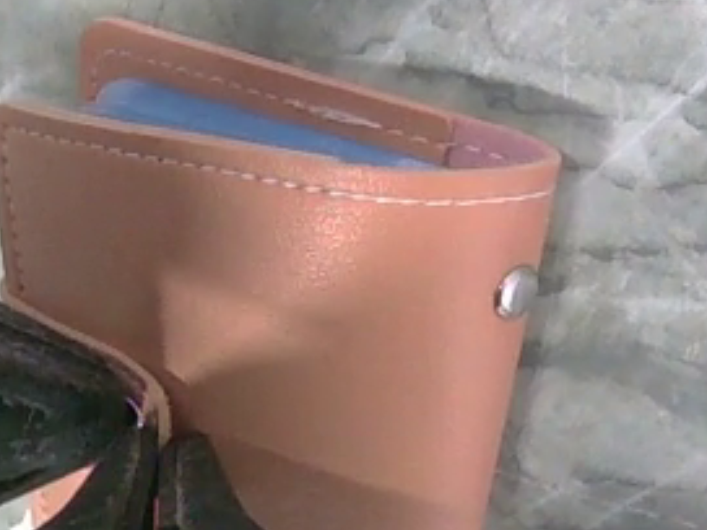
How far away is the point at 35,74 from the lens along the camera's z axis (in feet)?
0.525

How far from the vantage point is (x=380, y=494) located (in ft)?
0.437

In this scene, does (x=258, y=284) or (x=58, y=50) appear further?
(x=58, y=50)

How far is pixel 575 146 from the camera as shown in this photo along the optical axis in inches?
4.88

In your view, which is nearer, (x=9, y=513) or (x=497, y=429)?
(x=497, y=429)

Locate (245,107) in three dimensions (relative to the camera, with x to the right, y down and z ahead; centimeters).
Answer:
(-1.5, -2.1, 13.8)

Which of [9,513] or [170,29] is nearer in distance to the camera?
[170,29]

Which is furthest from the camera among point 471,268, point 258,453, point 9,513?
point 9,513

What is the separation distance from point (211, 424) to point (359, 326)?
31 millimetres

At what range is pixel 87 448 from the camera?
5.48 inches

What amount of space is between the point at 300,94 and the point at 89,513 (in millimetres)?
61

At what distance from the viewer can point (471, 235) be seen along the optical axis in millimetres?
116

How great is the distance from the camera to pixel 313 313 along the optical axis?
0.415 feet

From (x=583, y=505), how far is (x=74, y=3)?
0.102 metres

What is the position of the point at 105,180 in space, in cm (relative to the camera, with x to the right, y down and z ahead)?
(-3.3, -1.1, 13.5)

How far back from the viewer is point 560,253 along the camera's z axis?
12.9 cm

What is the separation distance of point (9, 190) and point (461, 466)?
0.075 metres

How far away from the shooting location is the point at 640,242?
124 millimetres

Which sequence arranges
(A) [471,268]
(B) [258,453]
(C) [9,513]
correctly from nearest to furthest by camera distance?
(A) [471,268] → (B) [258,453] → (C) [9,513]

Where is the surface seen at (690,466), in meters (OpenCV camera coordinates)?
(0.041, 0.025, 0.130)

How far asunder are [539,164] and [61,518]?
0.212 ft

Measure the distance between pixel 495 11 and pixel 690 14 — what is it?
21 mm

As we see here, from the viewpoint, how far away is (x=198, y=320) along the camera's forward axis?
13.6cm
